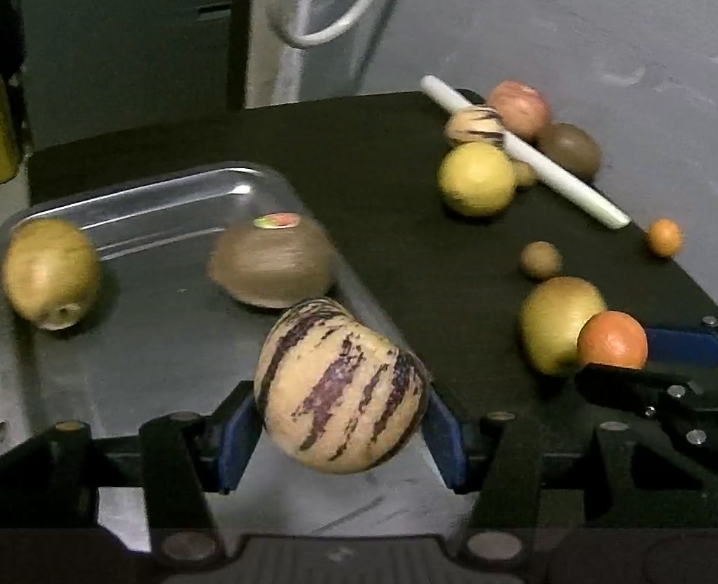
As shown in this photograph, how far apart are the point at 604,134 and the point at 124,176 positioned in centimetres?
42.4

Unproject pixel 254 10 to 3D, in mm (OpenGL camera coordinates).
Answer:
(-147, 400, -661)

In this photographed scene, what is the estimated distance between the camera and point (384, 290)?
1.070 feet

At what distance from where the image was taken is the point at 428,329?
1.021 ft

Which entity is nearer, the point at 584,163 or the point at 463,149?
the point at 463,149

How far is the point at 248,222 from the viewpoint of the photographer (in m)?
0.284

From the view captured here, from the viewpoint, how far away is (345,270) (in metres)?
0.311

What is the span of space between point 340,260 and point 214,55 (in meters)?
0.905

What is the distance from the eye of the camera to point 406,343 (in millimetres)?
301

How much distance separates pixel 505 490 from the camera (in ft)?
0.259

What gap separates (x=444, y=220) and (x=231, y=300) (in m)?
0.173

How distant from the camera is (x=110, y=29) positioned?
2.730ft

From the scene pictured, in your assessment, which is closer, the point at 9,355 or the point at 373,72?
the point at 9,355

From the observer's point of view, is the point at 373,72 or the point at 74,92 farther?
the point at 74,92

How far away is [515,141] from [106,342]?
377 mm

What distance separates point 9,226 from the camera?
28.2cm

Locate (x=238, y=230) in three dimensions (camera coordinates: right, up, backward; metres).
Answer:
(-0.067, 0.034, -0.283)
